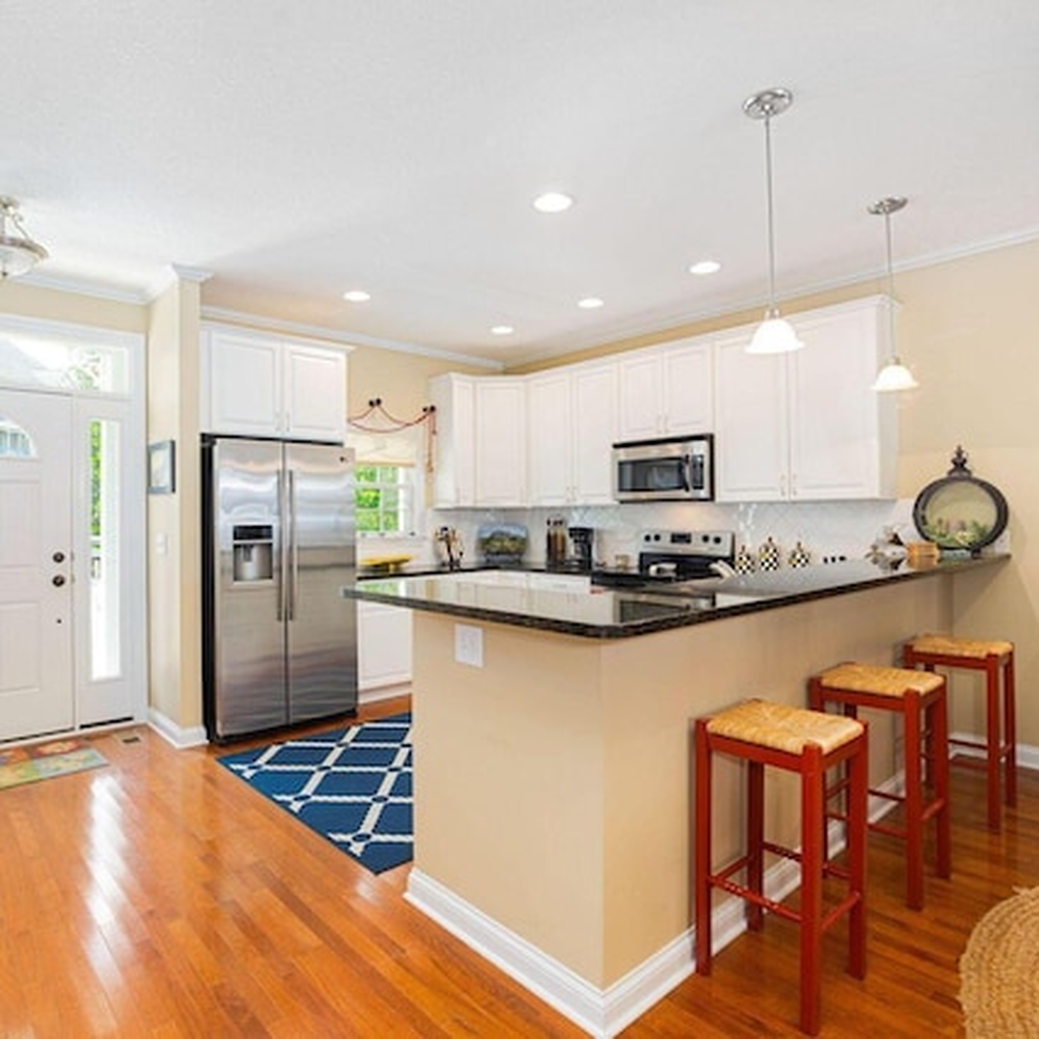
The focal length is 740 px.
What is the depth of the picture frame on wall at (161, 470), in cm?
432.4
